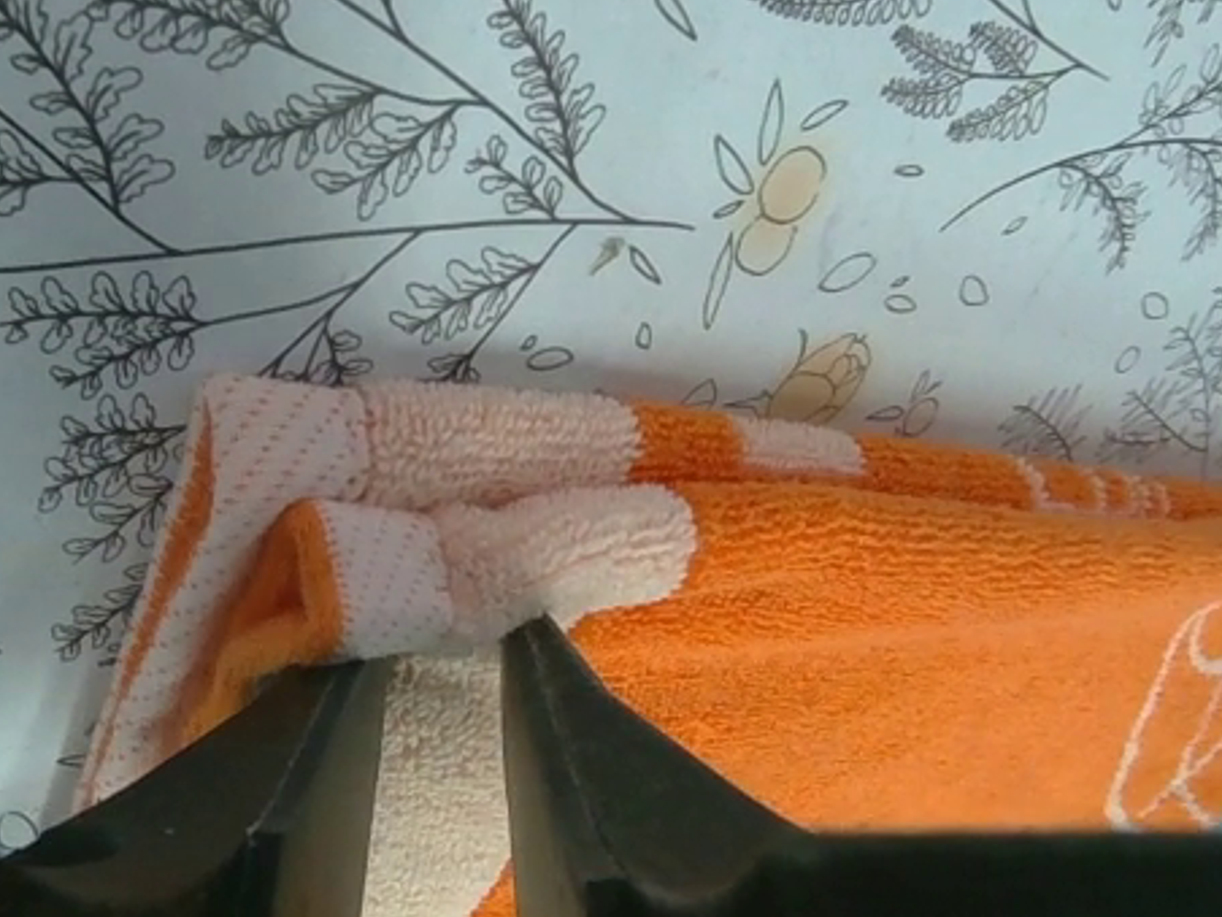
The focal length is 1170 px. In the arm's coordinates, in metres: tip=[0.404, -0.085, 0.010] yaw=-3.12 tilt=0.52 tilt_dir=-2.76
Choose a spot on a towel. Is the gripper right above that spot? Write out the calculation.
Towel: pixel (950, 637)
Going straight down, the gripper lands at: (437, 618)
Offset right in the image ~ 0.097 m
Offset up in the image ~ -0.044 m
Image right, in the arm's axes = (cos(yaw), sin(yaw)) = (cos(-3.12), sin(-3.12)) = (-1.000, -0.022)
Image up, in the arm's axes = (-sin(yaw), cos(yaw)) = (0.022, -1.000)
Move = offset right * image right + offset up * image up = 0.097 * (-1.000, -0.022) + (-0.044) * (0.022, -1.000) = (-0.098, 0.042) m
New position = tip + move = (0.404, -0.085) + (-0.098, 0.042) = (0.306, -0.043) m
Distance to move = sqrt((-0.098)**2 + 0.042**2) = 0.107 m
Lined up (within 0.02 m)? 0.107 >= 0.02, so no
